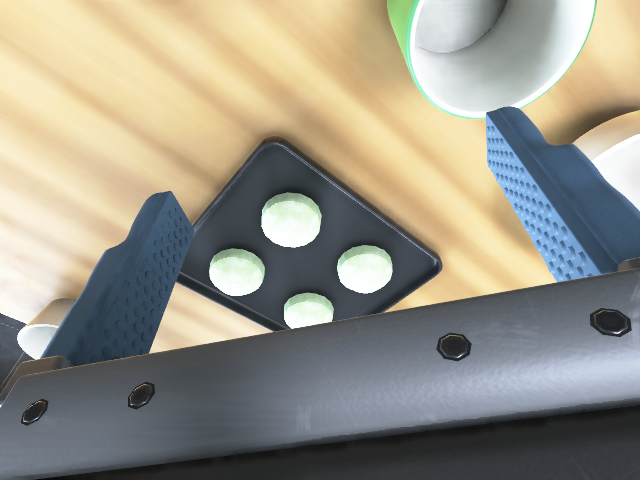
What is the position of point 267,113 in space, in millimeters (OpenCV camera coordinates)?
(-38, -91, 309)

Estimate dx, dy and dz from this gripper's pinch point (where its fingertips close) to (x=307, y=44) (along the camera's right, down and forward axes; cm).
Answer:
(-1.0, -10.5, 12.6)

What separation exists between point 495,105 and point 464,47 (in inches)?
3.27

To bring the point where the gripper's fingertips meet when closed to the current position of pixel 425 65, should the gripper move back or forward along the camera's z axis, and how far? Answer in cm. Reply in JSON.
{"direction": "forward", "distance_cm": 9.1}

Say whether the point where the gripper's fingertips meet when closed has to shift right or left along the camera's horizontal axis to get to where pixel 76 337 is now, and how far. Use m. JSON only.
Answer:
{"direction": "left", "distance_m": 0.062}

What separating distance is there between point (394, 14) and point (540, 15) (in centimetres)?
7.4

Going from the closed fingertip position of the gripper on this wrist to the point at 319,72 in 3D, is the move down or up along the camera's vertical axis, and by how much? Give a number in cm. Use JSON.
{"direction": "up", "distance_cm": 9.1}

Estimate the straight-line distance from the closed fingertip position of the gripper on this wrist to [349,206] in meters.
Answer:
0.206

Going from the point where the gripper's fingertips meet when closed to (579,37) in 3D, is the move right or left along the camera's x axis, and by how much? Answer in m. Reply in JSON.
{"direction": "right", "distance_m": 0.111}

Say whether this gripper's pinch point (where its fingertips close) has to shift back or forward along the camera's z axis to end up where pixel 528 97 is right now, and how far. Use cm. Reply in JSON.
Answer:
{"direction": "forward", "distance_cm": 5.1}

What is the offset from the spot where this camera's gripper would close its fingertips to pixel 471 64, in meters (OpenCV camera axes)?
(0.088, -0.081, 0.100)

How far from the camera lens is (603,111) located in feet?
1.005

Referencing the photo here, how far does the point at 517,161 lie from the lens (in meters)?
0.115

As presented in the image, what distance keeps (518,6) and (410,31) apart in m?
0.101

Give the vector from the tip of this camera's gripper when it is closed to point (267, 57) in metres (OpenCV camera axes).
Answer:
(-0.037, -0.099, 0.131)

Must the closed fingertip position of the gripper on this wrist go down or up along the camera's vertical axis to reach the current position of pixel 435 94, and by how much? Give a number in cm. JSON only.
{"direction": "up", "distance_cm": 4.8}

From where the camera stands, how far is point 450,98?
0.216m

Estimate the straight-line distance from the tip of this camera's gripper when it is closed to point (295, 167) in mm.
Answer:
185

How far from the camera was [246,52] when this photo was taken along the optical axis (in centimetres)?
28.2

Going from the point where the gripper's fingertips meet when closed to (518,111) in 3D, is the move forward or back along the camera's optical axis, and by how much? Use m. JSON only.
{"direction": "back", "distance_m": 0.022}
